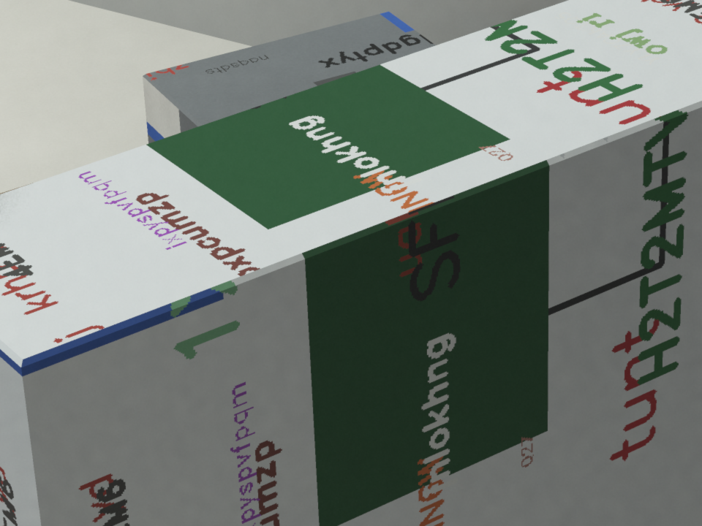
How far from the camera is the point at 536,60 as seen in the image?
0.451 metres

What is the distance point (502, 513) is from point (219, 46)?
502 mm

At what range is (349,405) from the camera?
0.411 m

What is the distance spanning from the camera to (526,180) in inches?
16.31

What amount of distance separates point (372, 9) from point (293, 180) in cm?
47.5

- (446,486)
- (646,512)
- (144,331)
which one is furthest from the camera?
(646,512)

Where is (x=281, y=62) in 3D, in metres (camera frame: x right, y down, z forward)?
(-0.018, -0.053, 0.628)

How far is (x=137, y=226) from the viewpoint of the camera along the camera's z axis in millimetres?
401

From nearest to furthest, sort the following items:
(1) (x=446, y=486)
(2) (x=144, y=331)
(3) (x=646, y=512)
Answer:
(2) (x=144, y=331), (1) (x=446, y=486), (3) (x=646, y=512)

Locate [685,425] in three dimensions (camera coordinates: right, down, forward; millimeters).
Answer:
(66, 32, 468)

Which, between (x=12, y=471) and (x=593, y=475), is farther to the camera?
(x=593, y=475)

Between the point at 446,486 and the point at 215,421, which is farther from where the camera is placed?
the point at 446,486

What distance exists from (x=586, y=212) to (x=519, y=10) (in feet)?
1.397

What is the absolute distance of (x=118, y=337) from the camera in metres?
0.375

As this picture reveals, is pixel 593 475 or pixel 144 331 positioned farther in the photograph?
pixel 593 475

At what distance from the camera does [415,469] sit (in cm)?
42.7

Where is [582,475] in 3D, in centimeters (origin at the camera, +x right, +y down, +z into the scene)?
(4.4, 4.1, 45.6)

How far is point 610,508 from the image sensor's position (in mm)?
465

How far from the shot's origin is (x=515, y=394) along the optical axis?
17.13 inches

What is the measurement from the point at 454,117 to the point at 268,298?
0.203ft

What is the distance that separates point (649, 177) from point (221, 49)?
505 mm

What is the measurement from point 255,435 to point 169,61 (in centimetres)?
52.7

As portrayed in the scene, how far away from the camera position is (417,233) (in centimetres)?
40.4
